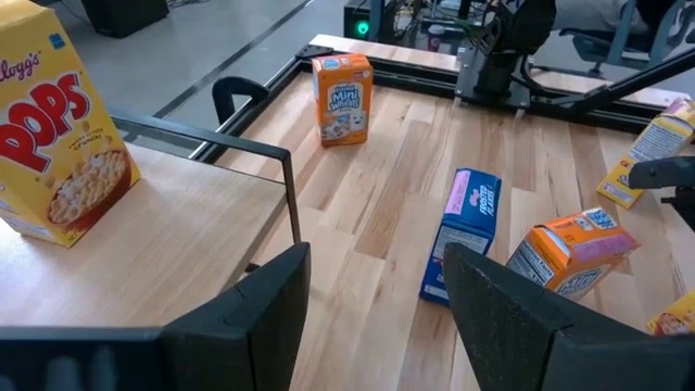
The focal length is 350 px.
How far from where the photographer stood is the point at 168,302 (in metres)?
0.199

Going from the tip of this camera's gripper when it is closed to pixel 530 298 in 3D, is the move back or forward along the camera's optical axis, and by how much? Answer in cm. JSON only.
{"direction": "back", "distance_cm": 4.0}

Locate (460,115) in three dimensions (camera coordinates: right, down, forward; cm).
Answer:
(19.3, -14.4, 60.9)

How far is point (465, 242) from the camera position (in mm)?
285

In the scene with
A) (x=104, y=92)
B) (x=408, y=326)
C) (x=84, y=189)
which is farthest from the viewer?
(x=104, y=92)

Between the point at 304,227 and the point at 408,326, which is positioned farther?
the point at 304,227

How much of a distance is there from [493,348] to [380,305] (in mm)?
294

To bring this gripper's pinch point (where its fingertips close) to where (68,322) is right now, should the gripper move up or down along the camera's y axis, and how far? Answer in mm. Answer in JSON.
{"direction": "down", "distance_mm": 48}

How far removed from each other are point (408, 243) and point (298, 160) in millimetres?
209

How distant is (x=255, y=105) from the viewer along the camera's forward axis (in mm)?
593

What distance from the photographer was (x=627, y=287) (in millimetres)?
379

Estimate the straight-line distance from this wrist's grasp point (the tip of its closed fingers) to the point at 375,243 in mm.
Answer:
308

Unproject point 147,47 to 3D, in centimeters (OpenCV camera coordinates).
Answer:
(-166.3, -124.3, 285.9)

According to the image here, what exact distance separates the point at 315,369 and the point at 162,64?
2957 millimetres

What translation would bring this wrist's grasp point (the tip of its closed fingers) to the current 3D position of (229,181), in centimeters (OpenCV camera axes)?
(-10.2, -3.2, 15.9)

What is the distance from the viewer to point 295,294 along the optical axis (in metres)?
0.086

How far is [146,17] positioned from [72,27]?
0.627 meters

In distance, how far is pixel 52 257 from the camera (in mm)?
217

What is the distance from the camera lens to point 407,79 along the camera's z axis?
663mm

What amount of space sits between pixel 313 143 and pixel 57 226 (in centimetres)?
37.0

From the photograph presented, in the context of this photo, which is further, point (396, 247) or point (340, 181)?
point (340, 181)

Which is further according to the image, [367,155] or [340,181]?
[367,155]

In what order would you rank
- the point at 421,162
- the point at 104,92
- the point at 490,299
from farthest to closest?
the point at 104,92 → the point at 421,162 → the point at 490,299

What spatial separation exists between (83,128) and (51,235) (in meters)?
0.068

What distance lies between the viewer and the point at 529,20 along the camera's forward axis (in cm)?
51.4

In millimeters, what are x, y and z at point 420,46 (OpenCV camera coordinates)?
(521, -1118, 2569)

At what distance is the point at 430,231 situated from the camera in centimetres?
42.9
